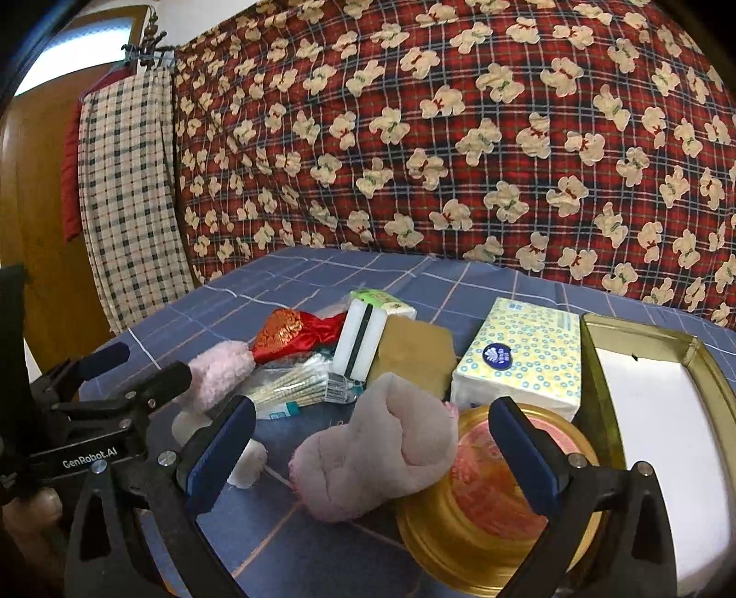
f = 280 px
Prompt: What's the camera depth reading for the rolled greyish-pink plush cloth located at x=382, y=453?
A. 6.5 centimeters
B. 4.5 centimeters
C. 13.4 centimeters
D. 9.3 centimeters
Response: D.

Prompt: What's the camera depth reading for the tissue pack located at x=520, y=357?
A. 18.1 centimeters
B. 29.8 centimeters
C. 49.2 centimeters
Response: A.

Prompt: What's the camera depth reading for the open gold tin tray located at x=598, y=368?
A. 25.9 centimeters
B. 16.1 centimeters
Response: B.

Prompt: What's the camera depth reading for the round gold tin located at x=488, y=511?
A. 9.3 centimeters
B. 15.5 centimeters
C. 43.3 centimeters
D. 25.9 centimeters
Response: A.

Prompt: What's the camera depth reading for point x=253, y=491?
A. 32.9 centimeters
B. 15.4 centimeters
C. 7.2 centimeters
D. 70.3 centimeters
Response: B.

Prompt: What's the camera depth reading for point x=461, y=101?
A. 54.9 centimeters
B. 33.9 centimeters
Response: B.

Prompt: Compute the depth difference, point x=260, y=165 minus point x=553, y=268.
A. 11.2 centimeters
B. 16.0 centimeters
C. 7.8 centimeters
Response: B.

Prompt: Is the distance from the camera to point x=497, y=294 smaller than the distance from the camera to point x=291, y=155?
A. Yes
B. No
Response: A.

